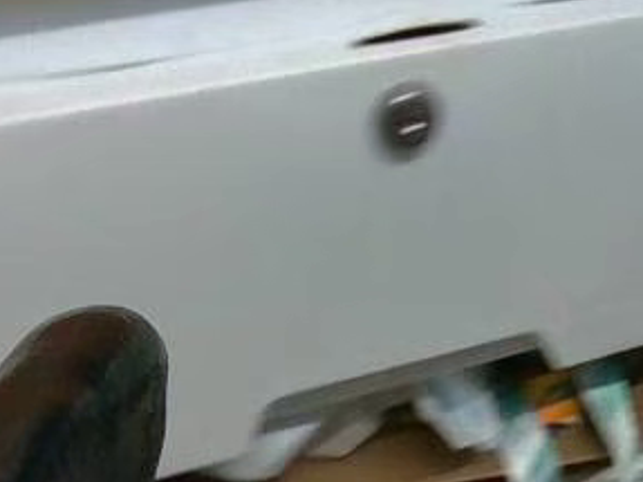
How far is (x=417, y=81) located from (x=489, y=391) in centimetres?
16.6

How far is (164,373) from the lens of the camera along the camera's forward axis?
102mm

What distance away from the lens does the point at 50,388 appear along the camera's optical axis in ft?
0.248

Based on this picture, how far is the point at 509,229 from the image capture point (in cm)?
31.5

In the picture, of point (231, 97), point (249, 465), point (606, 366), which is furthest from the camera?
point (606, 366)

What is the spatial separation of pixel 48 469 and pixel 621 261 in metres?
0.302

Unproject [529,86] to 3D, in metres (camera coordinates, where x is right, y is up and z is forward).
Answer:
(0.065, 0.048, 0.285)

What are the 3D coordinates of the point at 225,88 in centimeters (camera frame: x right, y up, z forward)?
(-2.6, 4.2, 25.9)

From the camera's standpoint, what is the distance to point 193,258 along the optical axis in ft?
0.943

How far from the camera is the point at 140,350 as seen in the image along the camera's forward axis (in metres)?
0.093

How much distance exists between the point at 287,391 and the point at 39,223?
0.355ft

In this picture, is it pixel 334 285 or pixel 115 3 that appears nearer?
pixel 115 3

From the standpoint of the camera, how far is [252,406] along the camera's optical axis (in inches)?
12.87

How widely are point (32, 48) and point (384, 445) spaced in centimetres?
24.0

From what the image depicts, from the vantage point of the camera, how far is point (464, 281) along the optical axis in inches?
12.69

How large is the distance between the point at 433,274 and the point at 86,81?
130 mm

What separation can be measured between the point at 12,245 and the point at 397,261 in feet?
0.395

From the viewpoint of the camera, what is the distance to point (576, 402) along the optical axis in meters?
0.417

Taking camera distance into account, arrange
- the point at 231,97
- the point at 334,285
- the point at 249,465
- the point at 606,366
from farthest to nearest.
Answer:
the point at 606,366 → the point at 249,465 → the point at 334,285 → the point at 231,97

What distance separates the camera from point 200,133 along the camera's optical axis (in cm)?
26.4

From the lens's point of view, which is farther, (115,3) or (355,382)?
(355,382)

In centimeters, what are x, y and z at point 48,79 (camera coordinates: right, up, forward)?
(-7.4, 4.4, 26.1)

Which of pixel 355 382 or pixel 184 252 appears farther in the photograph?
pixel 355 382
